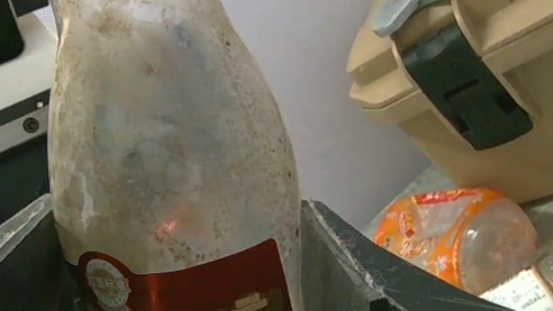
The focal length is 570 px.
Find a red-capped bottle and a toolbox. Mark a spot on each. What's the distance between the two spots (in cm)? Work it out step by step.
Red-capped bottle: at (174, 187), depth ≈ 10.9 cm
Toolbox: at (540, 76), depth ≈ 42.0 cm
Offset in the image plane ≈ 25.9 cm
Depth offset = 42.0 − 10.9 = 31.1 cm
Straight-line distance = √(offset in the image plane² + depth offset²) = √(25.9² + 31.1²) = 40.5 cm
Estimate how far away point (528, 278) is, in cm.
39.6
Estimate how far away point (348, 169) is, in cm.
70.0
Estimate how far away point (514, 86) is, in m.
0.426
